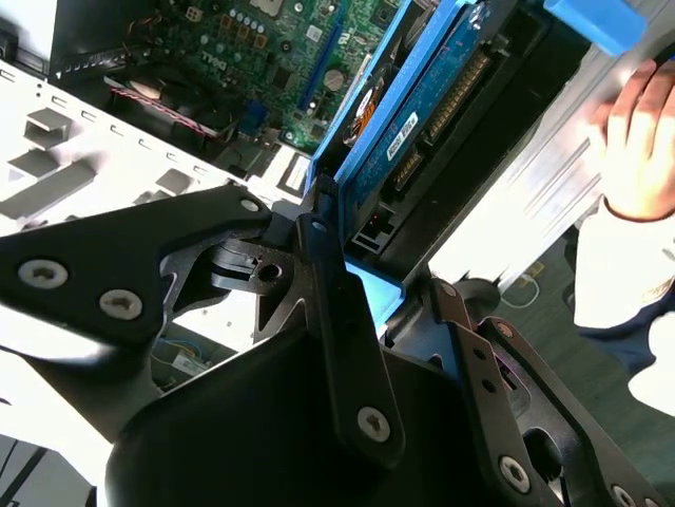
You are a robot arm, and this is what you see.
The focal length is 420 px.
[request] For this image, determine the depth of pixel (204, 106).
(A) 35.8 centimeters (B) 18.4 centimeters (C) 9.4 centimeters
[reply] A
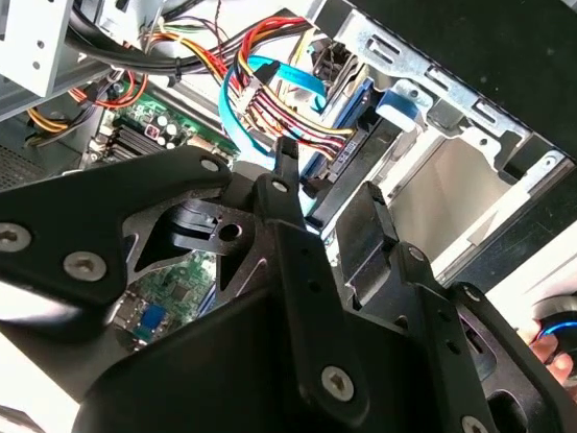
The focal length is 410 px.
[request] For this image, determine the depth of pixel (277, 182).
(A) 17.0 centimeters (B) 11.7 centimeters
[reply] B
